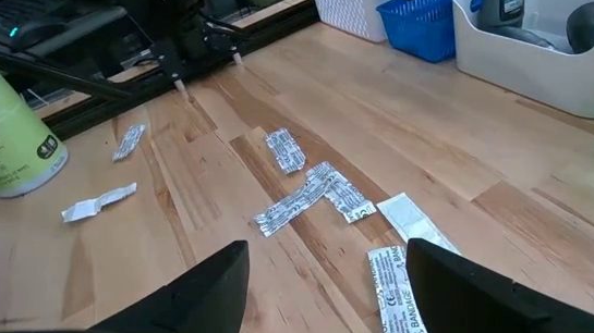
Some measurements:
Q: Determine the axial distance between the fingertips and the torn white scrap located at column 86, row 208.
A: Approx. 27.1 cm.
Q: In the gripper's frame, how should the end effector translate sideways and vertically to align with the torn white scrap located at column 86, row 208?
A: 25.4 cm to the left; 10.4 cm down.
